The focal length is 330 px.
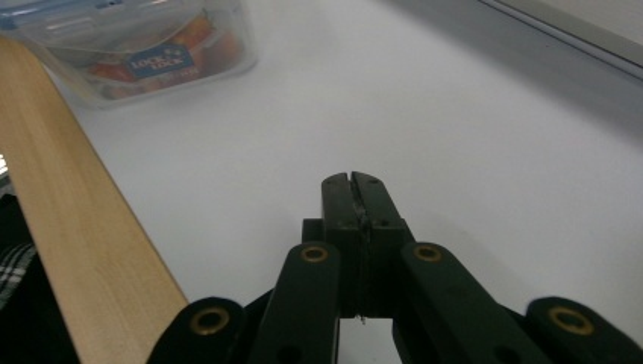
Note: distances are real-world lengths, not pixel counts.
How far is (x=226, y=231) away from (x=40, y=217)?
0.10m

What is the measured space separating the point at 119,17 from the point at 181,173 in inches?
3.18

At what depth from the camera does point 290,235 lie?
156 mm

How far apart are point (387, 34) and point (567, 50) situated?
106mm

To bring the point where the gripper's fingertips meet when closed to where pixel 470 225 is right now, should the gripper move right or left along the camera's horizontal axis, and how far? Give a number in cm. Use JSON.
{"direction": "right", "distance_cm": 6.0}

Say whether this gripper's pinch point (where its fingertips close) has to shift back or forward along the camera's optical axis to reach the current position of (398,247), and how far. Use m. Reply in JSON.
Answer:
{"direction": "back", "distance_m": 0.036}

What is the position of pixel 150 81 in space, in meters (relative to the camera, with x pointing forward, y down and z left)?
(0.196, -0.060, 0.101)

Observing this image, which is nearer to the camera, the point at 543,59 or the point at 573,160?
the point at 573,160

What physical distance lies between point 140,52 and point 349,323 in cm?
17.4

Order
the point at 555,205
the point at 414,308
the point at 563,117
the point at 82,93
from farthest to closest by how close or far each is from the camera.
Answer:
1. the point at 82,93
2. the point at 563,117
3. the point at 555,205
4. the point at 414,308

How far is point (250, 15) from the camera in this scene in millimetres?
236

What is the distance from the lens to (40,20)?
15.3cm

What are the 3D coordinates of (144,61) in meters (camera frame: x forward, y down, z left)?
(0.183, -0.067, 0.098)

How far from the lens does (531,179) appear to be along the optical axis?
6.21 inches

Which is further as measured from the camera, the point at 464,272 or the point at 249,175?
the point at 249,175

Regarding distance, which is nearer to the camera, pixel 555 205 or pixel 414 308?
pixel 414 308

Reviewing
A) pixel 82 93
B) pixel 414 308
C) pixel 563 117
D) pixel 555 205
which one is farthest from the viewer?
pixel 82 93

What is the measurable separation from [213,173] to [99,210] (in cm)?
6.3

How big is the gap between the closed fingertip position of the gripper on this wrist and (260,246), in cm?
6.2

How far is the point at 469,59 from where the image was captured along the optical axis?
19.7cm

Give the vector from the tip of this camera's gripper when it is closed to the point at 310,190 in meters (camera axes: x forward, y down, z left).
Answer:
(0.054, -0.002, 0.014)

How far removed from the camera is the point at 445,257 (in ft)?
0.23

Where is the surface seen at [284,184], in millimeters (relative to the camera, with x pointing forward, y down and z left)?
(170, 1, 19)

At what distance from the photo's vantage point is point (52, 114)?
0.21 meters

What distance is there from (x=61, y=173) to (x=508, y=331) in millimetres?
225

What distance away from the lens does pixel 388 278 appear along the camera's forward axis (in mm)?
77

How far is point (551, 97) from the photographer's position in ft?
0.59
